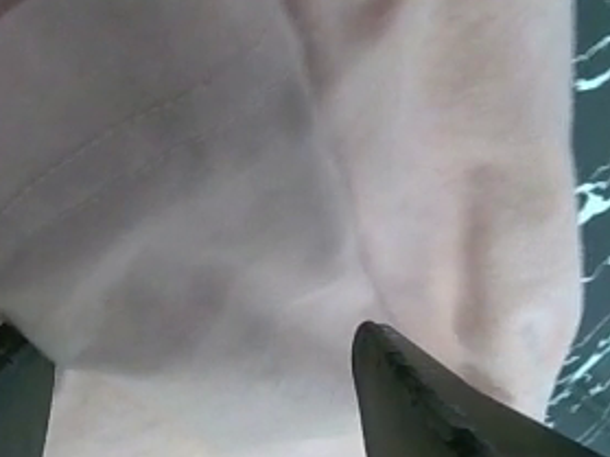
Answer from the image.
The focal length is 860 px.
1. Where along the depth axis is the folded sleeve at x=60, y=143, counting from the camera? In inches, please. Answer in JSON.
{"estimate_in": 4.2}
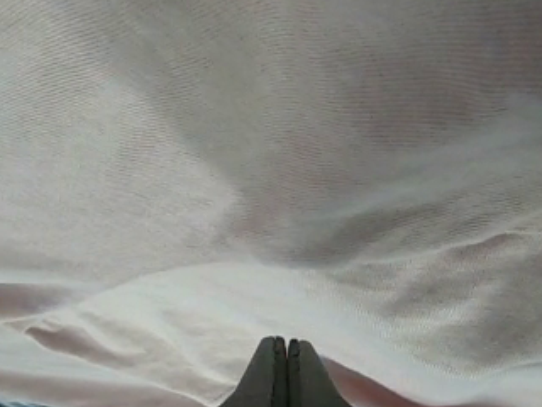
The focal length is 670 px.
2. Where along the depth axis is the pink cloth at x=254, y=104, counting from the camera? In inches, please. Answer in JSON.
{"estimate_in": 4.2}
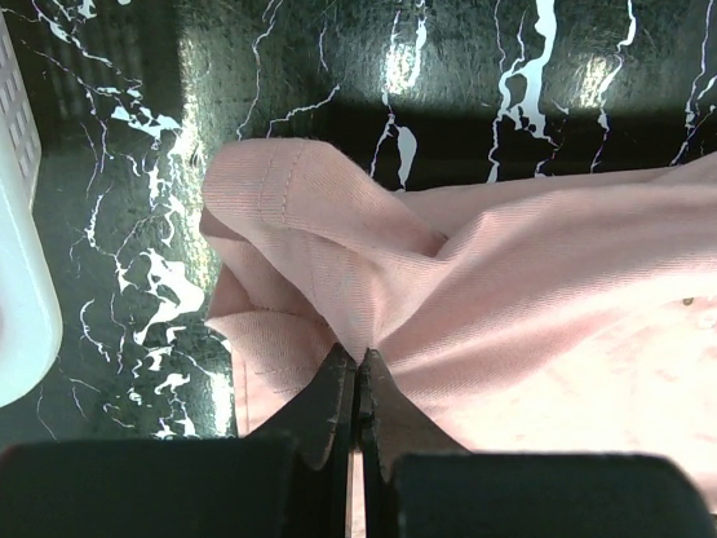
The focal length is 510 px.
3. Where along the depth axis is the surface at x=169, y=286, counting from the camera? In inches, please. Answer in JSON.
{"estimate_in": 9.9}
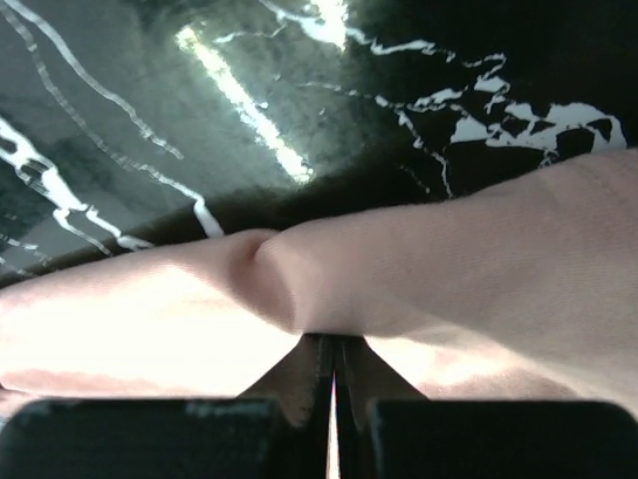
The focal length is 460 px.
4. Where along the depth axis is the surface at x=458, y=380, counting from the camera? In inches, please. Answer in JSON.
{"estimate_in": 6.0}
